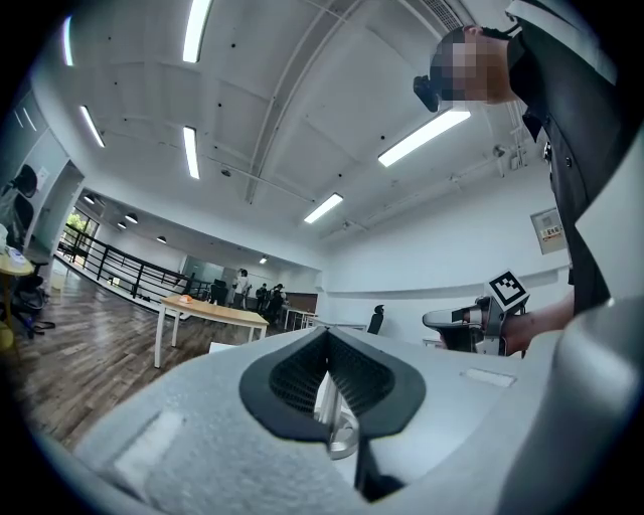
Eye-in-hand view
Along the optical axis, the spot at [277, 270] is offset behind the spot at [330, 157] by 3.11 m.
The actual distance between the spot at [389, 198] and the spot at [296, 125] is close to 2.19 m.
In this image, the depth of the spot at [289, 124] is roughly 1.87 m.
The spot at [296, 125] lies at roughly 1.89 m from the camera.
The picture puts the spot at [379, 244] at a depth of 3.24 m.
The Euclidean distance from the spot at [379, 244] to the spot at [289, 124] measures 2.86 m.
Looking through the camera, the spot at [389, 198] is about 2.87 m away.
